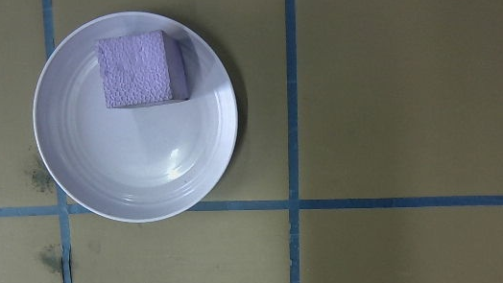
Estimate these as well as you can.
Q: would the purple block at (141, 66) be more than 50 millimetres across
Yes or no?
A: Yes.
